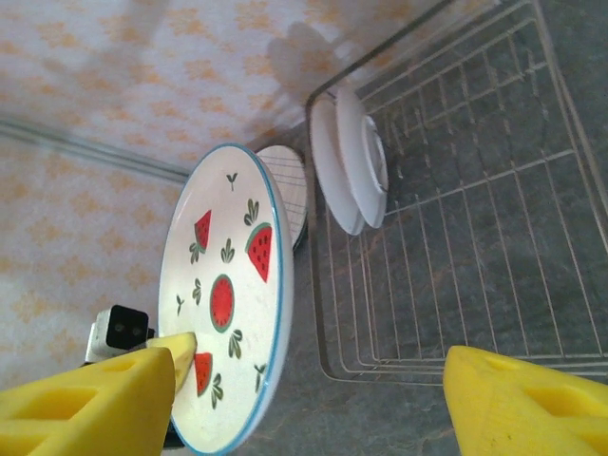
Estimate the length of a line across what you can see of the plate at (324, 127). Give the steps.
Actual size: about 16.4 cm
Opposite edges: (316, 102), (349, 232)
Size in pixels = sqrt((349 - 316)^2 + (232 - 102)^2) = 134 px
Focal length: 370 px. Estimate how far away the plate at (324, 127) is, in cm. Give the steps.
Distance = focal length * actual size / size in pixels = 370 * 16.4 / 134 = 45.3 cm
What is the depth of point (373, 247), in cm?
55.6
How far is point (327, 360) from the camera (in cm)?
57.9
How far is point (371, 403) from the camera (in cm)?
51.0
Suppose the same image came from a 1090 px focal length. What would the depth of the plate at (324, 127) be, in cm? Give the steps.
Distance = focal length * actual size / size in pixels = 1090 * 16.4 / 134 = 133.4 cm
